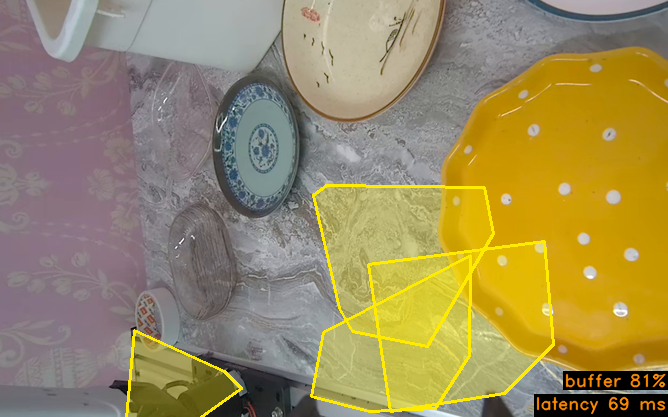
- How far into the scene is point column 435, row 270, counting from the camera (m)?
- ~0.312 meters
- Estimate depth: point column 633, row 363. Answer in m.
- ~0.197 meters
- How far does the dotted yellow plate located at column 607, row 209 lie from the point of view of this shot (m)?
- ~0.213 meters
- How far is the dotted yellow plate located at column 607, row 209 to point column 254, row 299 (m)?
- ~0.403 meters
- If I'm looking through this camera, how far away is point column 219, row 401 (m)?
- ~0.470 meters
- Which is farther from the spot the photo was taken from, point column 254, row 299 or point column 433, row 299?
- point column 254, row 299
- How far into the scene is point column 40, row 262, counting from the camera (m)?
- ~0.656 meters
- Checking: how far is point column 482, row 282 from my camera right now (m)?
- ~0.271 meters
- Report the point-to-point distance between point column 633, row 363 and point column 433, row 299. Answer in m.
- ~0.152 meters
